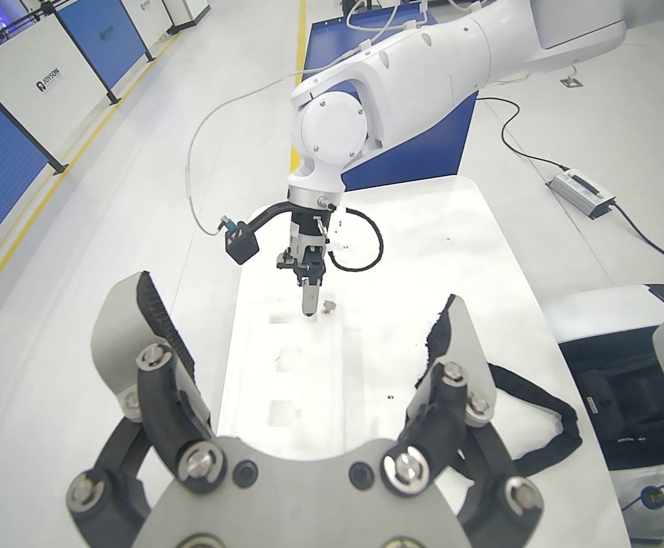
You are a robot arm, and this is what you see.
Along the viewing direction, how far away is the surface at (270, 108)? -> 2.40 m
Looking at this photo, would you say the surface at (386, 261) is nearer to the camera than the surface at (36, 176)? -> yes
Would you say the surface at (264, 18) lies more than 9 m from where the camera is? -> no
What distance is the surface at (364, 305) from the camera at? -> 0.57 m
